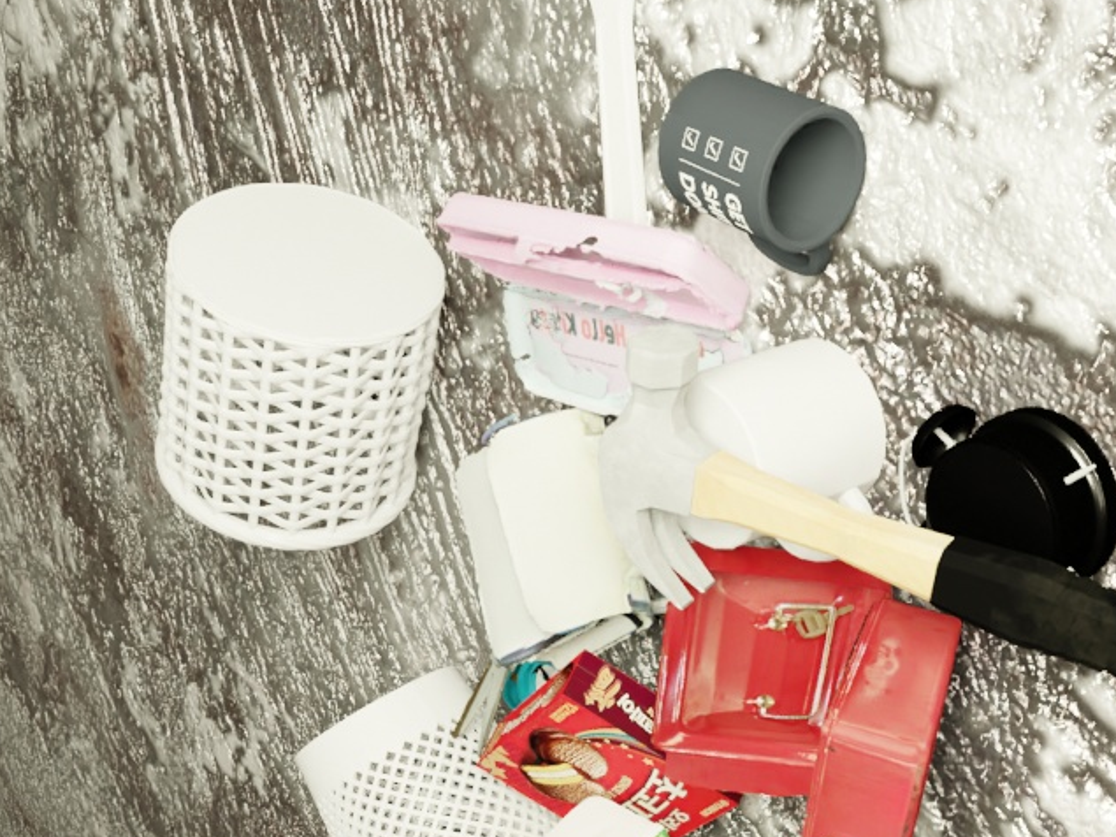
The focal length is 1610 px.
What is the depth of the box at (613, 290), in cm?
94.0
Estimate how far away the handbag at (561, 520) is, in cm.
100.5
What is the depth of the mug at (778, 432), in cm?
84.6
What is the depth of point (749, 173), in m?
0.776
